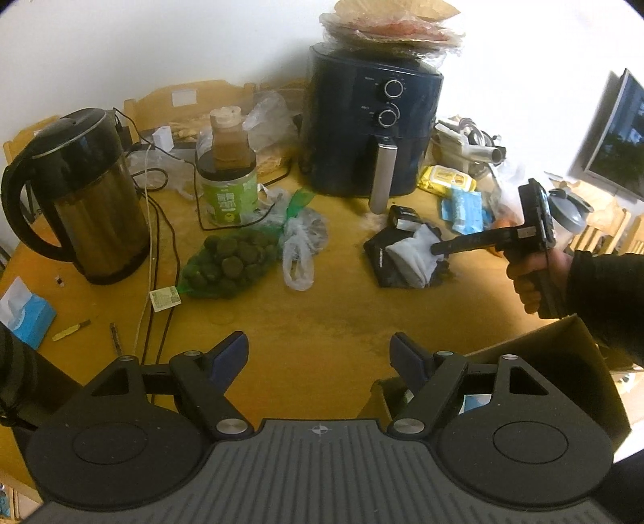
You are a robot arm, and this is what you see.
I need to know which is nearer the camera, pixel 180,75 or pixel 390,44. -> pixel 390,44
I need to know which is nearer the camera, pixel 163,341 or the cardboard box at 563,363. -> cardboard box at 563,363
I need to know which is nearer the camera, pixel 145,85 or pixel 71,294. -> pixel 71,294
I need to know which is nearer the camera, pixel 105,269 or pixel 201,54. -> pixel 105,269
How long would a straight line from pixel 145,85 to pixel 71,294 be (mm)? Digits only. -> 619
